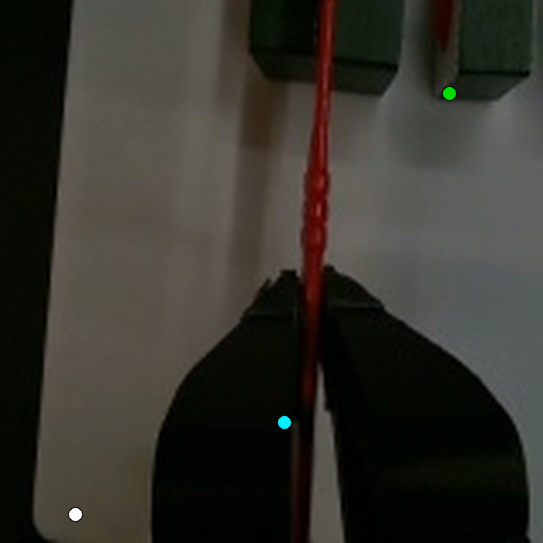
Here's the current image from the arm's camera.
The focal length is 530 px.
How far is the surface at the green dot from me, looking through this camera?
18.0 centimeters

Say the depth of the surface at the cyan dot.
7.7 centimeters

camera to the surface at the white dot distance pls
21.4 centimeters

